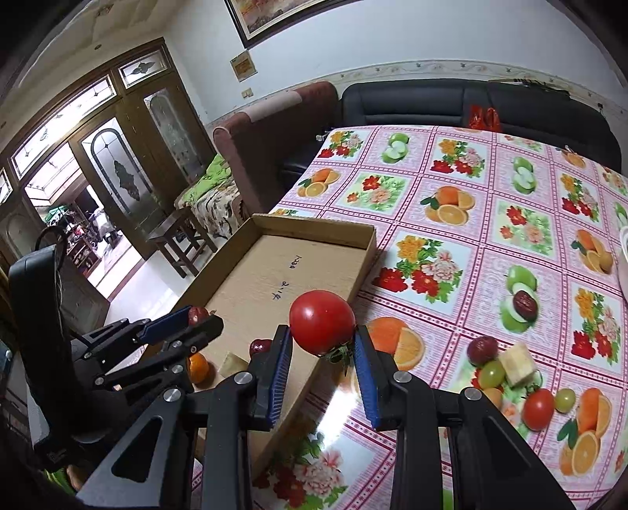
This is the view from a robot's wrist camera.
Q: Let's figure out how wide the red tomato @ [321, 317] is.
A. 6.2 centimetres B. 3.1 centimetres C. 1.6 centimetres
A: B
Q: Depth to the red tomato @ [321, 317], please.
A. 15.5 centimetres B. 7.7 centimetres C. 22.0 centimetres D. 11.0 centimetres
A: D
